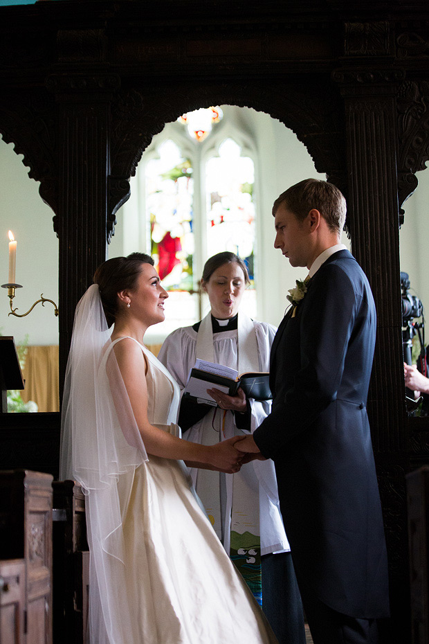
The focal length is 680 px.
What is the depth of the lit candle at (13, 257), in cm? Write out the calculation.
Endpoints: (12, 232), (11, 283)
Physical size ≈ 34.0 cm
Size in the image = √((12 - 11)² + (283 - 232)²) = 51 px
Depth = focal length · physical size / size in the image = 680 · 34.0 / 51 = 453.3 cm
